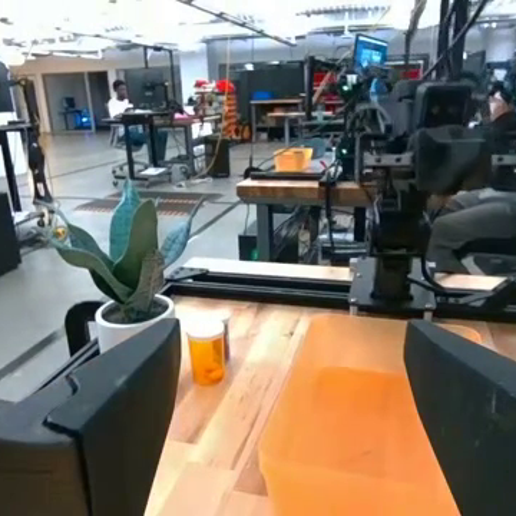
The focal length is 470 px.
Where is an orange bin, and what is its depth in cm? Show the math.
Pixel: (293, 158)
Opposite edges: (274, 159), (310, 159)
Span in pixels = 310 - 274 = 36 px
True span ≈ 16.5 cm
Depth = focal length · true span / span in pixels = 470 · 16.5 / 36 = 215.4 cm
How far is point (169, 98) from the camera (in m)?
5.39
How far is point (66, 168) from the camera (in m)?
5.54
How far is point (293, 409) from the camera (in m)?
0.48
